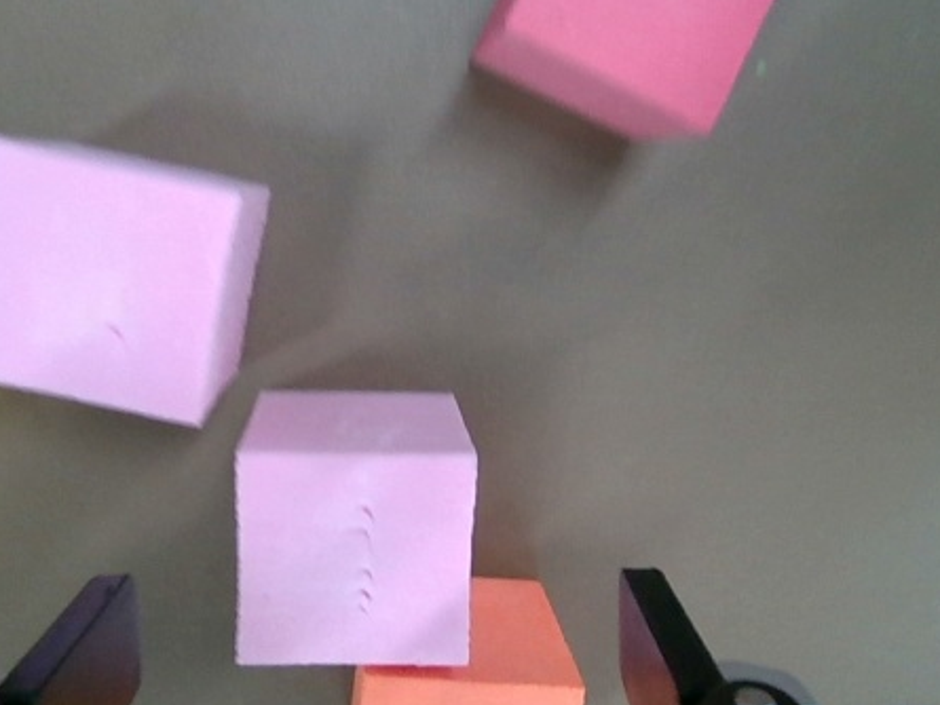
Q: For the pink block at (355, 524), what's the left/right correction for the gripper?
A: left by 0.9 cm
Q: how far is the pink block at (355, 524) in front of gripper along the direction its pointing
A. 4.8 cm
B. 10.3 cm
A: A
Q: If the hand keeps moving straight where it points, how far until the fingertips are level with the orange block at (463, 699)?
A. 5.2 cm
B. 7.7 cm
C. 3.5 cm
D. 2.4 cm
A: A
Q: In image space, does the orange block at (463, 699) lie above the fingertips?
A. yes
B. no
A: B
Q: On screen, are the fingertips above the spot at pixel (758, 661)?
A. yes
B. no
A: A
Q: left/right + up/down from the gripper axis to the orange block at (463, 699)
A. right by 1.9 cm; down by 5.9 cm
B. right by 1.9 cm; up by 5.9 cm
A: A
